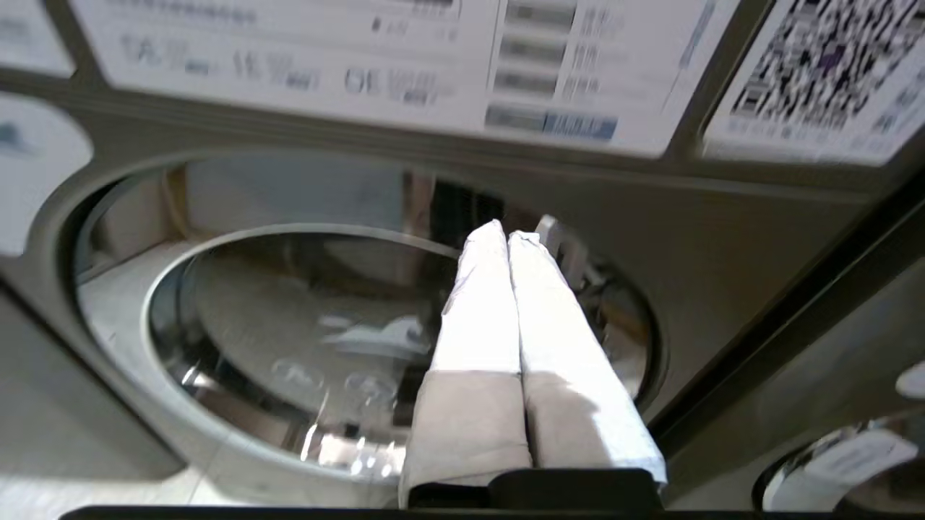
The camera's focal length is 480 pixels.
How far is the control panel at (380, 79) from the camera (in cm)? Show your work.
Real size: about 30.0 cm
Edge pixels: (106, 79), (697, 79)
Size in the image = 697 - 106 = 591 px
Depth = focal length * real size / size in the image = 480 * 30.0 / 591 = 24.4 cm
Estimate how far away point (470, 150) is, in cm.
26.5
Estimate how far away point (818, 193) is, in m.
0.286
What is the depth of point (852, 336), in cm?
38.3
